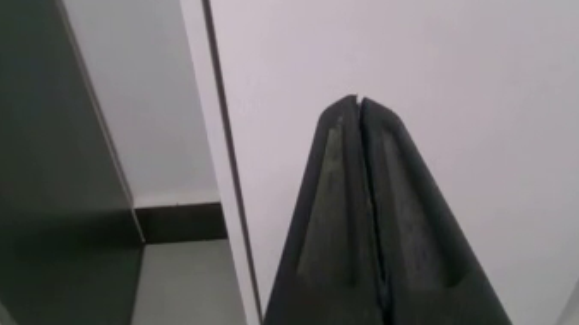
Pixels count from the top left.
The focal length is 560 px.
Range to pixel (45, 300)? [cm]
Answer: about 44.2 centimeters
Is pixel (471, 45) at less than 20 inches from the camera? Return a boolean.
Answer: true
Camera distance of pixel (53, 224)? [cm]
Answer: about 46.6 centimeters
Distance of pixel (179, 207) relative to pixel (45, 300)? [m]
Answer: about 0.250 meters
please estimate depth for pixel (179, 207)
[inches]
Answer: about 26.7 inches
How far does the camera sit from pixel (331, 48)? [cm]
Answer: about 24.4 centimeters
